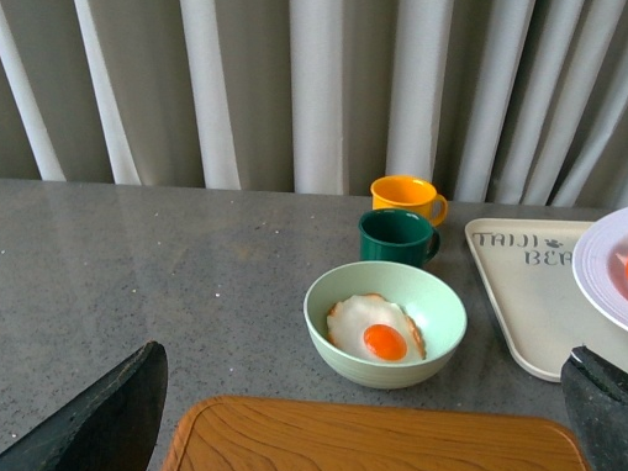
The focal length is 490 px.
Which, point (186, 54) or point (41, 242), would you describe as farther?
point (186, 54)

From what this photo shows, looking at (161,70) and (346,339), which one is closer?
(346,339)

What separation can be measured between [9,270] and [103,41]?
0.283m

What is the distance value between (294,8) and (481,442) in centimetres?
48.9

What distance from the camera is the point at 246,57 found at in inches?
24.36

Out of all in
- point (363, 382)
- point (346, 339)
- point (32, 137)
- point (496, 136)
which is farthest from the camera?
point (32, 137)

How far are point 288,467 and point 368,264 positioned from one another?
19.7 cm

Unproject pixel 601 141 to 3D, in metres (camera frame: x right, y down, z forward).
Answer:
(0.364, -0.119, 0.623)

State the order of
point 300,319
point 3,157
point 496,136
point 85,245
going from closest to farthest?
point 300,319
point 85,245
point 496,136
point 3,157

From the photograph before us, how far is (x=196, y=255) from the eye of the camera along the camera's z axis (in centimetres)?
55.9

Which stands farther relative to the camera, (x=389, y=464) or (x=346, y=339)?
(x=346, y=339)

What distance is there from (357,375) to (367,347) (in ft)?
0.132

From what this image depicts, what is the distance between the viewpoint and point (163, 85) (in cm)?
66.4

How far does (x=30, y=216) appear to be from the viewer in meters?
0.642

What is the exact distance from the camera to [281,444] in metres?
0.331

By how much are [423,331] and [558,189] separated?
38.5 cm

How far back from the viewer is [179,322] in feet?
1.504

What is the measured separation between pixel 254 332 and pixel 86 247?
0.261 meters

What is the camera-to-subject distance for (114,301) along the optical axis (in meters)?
0.485

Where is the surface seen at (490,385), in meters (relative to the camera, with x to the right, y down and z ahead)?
(0.143, 0.122, 0.393)

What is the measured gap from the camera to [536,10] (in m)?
0.565

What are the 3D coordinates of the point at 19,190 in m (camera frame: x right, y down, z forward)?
(-0.427, -0.065, 0.713)

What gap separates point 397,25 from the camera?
580 mm
